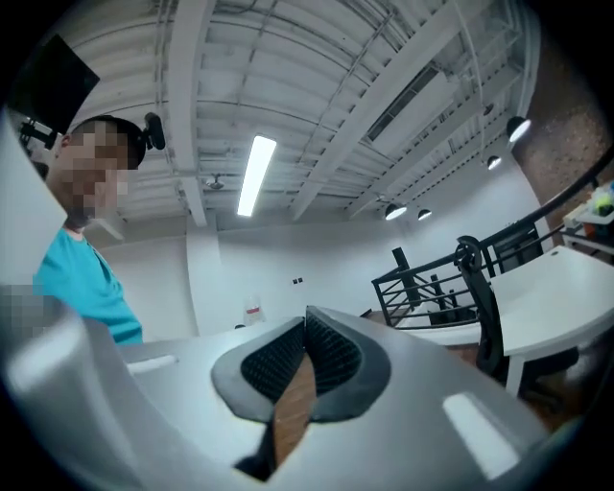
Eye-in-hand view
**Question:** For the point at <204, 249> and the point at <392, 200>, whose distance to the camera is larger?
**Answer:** The point at <392, 200>

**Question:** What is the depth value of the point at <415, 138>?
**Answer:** About 7.4 ft

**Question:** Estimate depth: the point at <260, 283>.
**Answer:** About 8.7 ft

